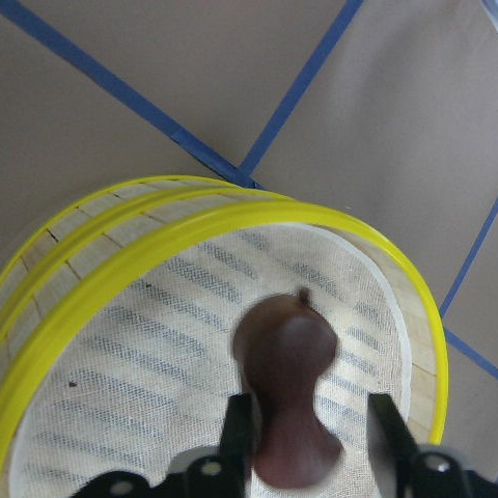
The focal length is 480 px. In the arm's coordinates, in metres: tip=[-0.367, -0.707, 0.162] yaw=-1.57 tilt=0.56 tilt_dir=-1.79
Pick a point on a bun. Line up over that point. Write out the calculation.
Bun: pixel (284, 372)
Spot straight below the gripper: (308, 421)
Error right in the picture ≈ -0.008 m
Error up in the picture ≈ 0.018 m
Picture right, in the arm's axes = (cos(yaw), sin(yaw)) = (cos(-1.57), sin(-1.57)) = (0.001, -1.000)
Picture up, in the arm's axes = (-sin(yaw), cos(yaw)) = (1.000, 0.001)
Move = error right * picture right + error up * picture up = -0.008 * (0.001, -1.000) + 0.018 * (1.000, 0.001) = (0.018, 0.008) m
Goal = tip + move = (-0.367, -0.707) + (0.018, 0.008) = (-0.349, -0.699) m
Distance to move = sqrt(0.018^2 + 0.008^2) = 0.01970 m
Already lined up (within 0.02 m)? 0.01970 < 0.02, so yes
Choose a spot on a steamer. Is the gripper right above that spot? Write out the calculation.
Steamer: pixel (197, 222)
Spot straight below the gripper: (308, 421)
Error right in the picture ≈ -0.020 m
Error up in the picture ≈ 0.064 m
Picture right, in the arm's axes = (cos(yaw), sin(yaw)) = (cos(-1.57), sin(-1.57)) = (0.001, -1.000)
Picture up, in the arm's axes = (-sin(yaw), cos(yaw)) = (1.000, 0.001)
Move = error right * picture right + error up * picture up = -0.020 * (0.001, -1.000) + 0.064 * (1.000, 0.001) = (0.064, 0.020) m
Goal = tip + move = (-0.367, -0.707) + (0.064, 0.020) = (-0.303, -0.687) m
Distance to move = sqrt(0.064^2 + 0.020^2) = 0.067 m
Lined up (within 0.02 m)? 0.067 >= 0.02, so no
